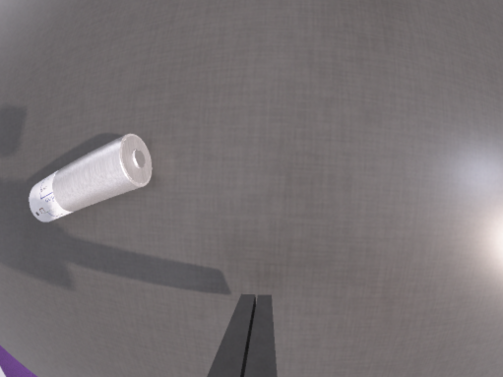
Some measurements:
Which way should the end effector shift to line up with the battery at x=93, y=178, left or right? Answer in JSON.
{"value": "left"}
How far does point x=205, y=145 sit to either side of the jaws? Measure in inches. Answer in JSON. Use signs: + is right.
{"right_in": -0.8}
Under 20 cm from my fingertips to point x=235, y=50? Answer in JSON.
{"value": true}
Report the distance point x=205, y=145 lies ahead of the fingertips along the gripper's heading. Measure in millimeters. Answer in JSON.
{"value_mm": 22}
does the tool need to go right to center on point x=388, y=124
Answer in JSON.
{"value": true}
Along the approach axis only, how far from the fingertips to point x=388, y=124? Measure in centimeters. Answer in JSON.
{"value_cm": 2.1}
